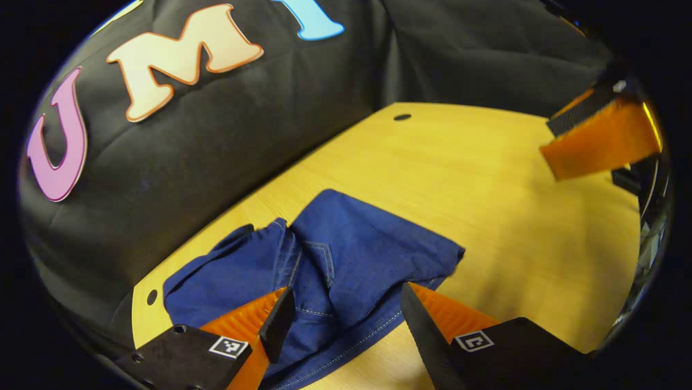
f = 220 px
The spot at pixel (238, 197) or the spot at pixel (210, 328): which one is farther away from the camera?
The spot at pixel (238, 197) is further away.

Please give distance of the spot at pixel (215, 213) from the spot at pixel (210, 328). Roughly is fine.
463 millimetres

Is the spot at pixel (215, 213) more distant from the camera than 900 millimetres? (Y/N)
N

